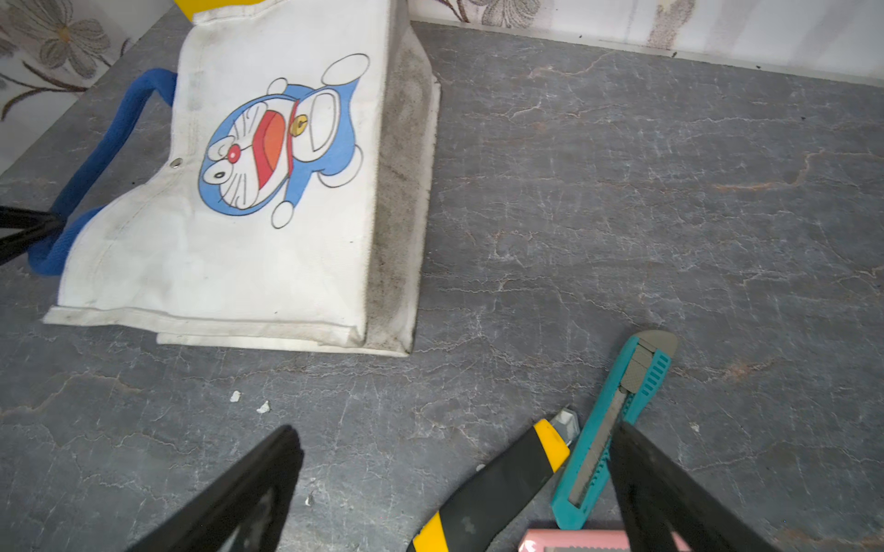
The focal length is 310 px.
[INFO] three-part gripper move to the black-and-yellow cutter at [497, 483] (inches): 1.4 to the right; 5.6 down; 2.9 forward
